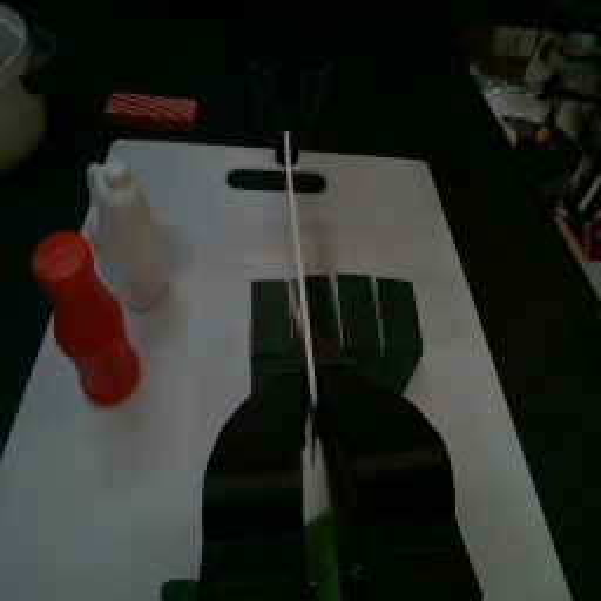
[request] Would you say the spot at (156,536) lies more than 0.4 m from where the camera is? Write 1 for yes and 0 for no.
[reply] 0
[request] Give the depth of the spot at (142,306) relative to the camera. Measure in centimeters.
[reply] 24 cm
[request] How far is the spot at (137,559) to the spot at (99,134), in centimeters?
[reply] 28 cm
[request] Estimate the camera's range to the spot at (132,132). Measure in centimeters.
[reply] 33 cm
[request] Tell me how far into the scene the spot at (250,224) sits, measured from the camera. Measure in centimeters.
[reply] 29 cm
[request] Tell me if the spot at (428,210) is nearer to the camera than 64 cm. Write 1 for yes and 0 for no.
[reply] 1
